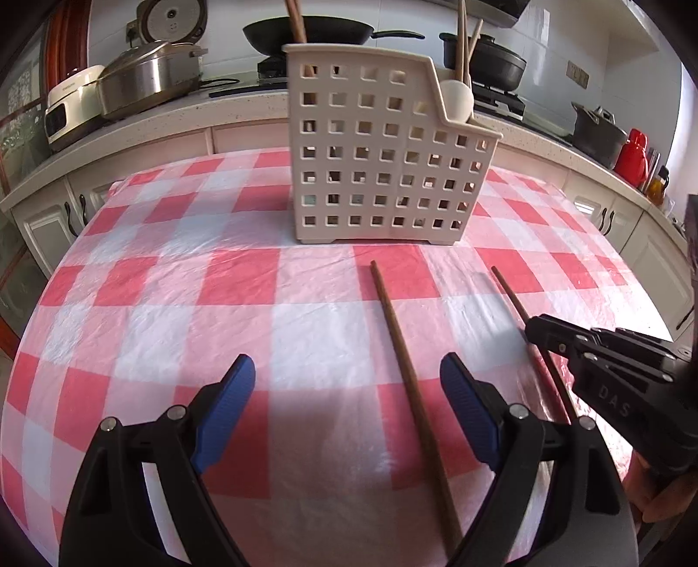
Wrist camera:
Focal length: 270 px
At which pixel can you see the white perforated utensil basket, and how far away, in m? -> x=384, y=152, 0.16 meters
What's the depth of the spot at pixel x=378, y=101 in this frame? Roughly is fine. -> 0.13 meters
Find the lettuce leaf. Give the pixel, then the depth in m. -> not in the image
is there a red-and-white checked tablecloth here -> yes
